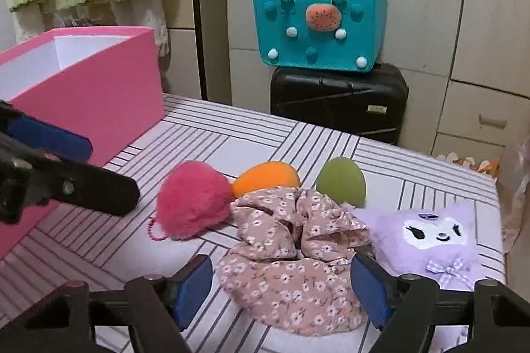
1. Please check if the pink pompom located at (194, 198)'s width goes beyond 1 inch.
Yes.
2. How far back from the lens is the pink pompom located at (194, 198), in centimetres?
23.4 centimetres.
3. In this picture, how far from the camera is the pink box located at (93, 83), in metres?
0.271 metres.
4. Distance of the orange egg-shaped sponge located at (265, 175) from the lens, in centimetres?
25.2 centimetres.
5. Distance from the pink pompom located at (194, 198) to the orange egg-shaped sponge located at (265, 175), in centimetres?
5.3 centimetres.
